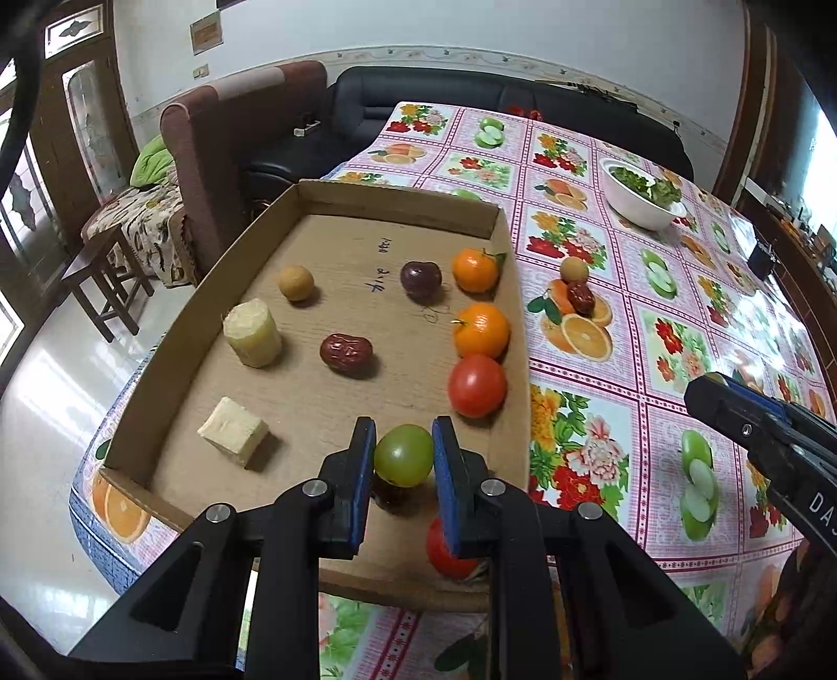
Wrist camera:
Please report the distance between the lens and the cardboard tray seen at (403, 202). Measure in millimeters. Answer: 287 mm
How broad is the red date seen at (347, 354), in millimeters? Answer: 32 mm
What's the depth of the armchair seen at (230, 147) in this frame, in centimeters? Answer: 98.8 cm
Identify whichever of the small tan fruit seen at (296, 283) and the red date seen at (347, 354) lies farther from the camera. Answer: the small tan fruit
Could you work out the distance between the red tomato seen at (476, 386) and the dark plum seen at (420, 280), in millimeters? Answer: 91 mm
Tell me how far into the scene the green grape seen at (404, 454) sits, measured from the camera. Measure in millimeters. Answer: 112 mm
